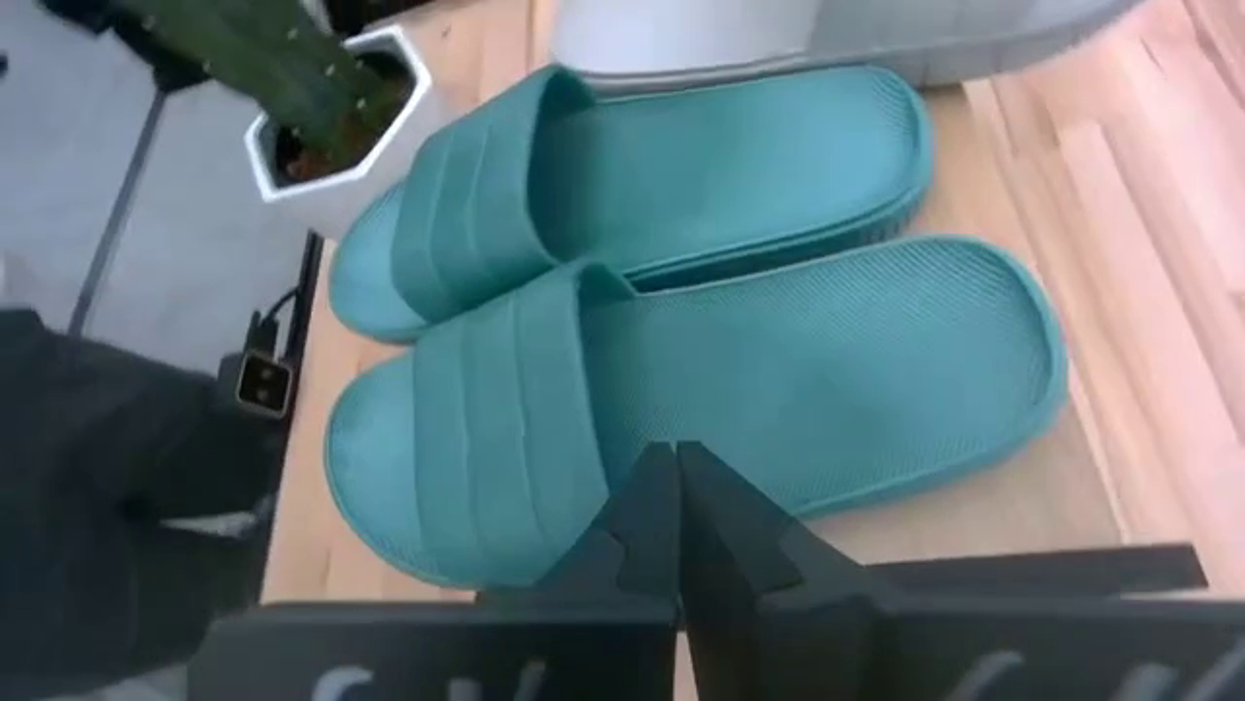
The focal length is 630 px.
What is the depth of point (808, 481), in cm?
19.6
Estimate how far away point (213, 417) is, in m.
0.474
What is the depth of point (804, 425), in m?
0.203
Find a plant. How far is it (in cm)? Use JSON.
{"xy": [257, 45], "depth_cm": 34.5}
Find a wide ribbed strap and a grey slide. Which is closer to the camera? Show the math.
Wide ribbed strap: at (512, 489), depth ≈ 19.5 cm
Grey slide: at (642, 45), depth ≈ 28.7 cm
Depths: 19.5 < 28.7
Closer to the camera: wide ribbed strap
